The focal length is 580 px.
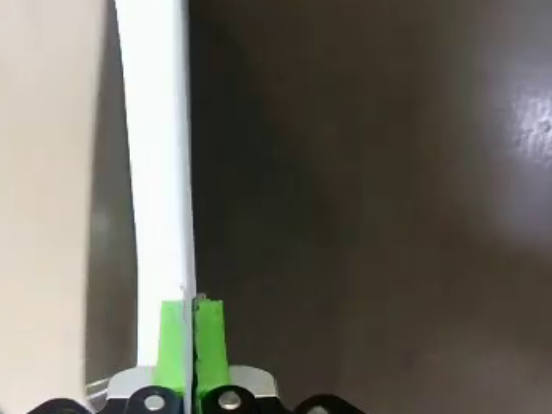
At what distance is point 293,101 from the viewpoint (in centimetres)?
26.6

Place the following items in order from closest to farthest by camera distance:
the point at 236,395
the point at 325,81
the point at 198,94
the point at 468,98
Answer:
the point at 236,395
the point at 468,98
the point at 325,81
the point at 198,94

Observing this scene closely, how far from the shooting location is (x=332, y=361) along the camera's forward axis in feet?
0.920

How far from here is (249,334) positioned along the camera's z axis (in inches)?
12.73

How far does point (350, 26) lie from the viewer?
0.766 ft

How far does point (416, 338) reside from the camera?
0.241 m

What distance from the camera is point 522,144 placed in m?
0.190

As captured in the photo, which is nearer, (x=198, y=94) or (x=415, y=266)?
(x=415, y=266)

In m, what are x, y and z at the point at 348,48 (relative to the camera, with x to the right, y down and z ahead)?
(0.032, -0.066, 0.237)

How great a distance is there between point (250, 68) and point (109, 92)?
0.081m

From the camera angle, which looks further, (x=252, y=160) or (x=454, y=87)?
(x=252, y=160)

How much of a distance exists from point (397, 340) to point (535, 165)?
0.100m

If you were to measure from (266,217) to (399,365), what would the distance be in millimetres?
100

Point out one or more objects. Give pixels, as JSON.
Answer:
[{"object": "sheet", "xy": [173, 84]}]

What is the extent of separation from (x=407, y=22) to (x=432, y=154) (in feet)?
0.169

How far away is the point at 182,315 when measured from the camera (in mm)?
129

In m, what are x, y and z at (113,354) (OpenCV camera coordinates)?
(-0.102, 0.097, 0.353)

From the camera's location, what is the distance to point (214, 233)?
32.7 centimetres
